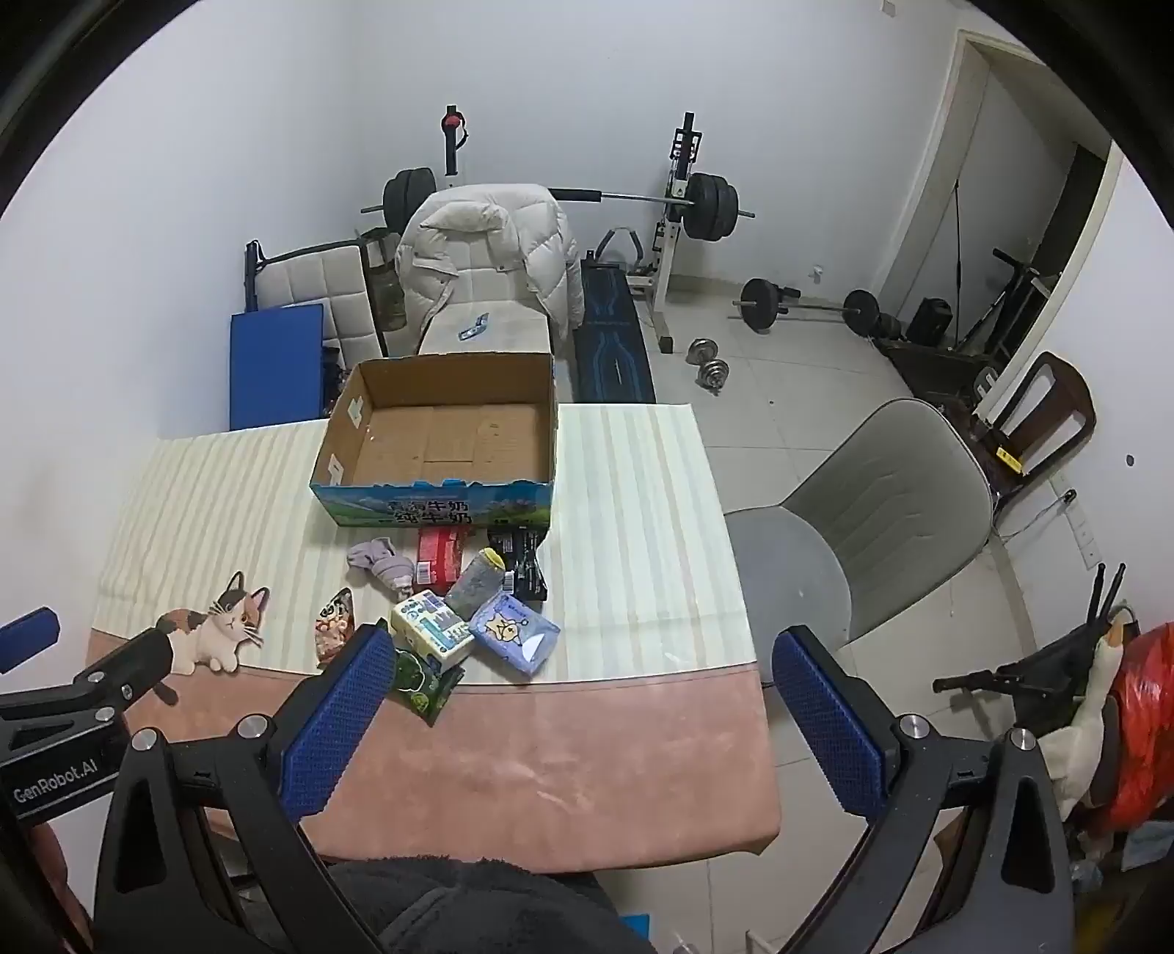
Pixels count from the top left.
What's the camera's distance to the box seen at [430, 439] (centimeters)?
approximately 67.8 centimeters
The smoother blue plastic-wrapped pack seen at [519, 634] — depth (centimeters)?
approximately 51.4 centimeters
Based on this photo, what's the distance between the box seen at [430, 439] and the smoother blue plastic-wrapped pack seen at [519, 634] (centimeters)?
approximately 34.1 centimeters
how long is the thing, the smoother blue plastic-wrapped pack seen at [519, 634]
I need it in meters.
approximately 0.097 meters
